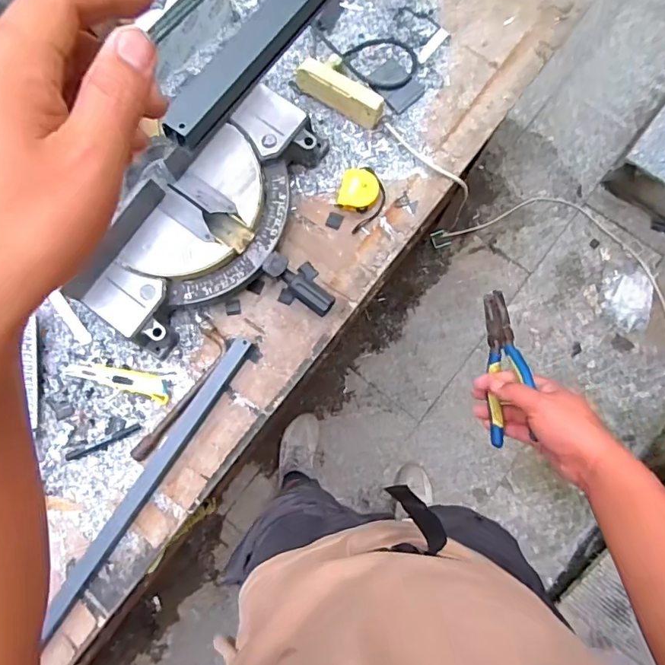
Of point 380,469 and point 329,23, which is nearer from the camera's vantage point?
point 329,23

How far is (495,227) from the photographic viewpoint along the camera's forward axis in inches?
63.13

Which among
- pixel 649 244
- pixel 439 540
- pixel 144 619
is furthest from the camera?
pixel 649 244

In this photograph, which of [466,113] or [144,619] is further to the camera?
[144,619]

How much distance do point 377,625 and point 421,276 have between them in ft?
4.28

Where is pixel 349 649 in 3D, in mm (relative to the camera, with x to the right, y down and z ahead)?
(11, 211, 323)

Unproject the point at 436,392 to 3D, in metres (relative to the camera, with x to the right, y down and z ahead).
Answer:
(0.315, 0.182, 1.494)

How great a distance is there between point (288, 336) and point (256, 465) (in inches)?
30.08

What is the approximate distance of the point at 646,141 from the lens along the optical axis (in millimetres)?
1535

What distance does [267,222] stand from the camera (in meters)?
0.81

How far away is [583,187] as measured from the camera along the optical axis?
1.61 metres

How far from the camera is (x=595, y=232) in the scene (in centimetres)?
159.0

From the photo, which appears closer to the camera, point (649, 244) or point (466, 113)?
point (466, 113)

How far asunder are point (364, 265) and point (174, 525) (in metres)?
0.54

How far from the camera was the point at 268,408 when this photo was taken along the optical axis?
81.3cm

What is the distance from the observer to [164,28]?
2.857 feet

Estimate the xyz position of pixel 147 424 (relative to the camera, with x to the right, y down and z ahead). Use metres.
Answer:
(-0.312, 0.155, 0.816)

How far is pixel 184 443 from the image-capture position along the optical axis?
0.80 m

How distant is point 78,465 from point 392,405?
92.0 cm

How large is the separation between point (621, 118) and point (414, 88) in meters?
1.15

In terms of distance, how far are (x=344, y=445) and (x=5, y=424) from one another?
50.83 inches

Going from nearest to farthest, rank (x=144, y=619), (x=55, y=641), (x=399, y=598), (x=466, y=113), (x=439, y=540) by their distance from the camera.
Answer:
(x=399, y=598) < (x=439, y=540) < (x=55, y=641) < (x=466, y=113) < (x=144, y=619)

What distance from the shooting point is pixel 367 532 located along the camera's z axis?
0.58 meters
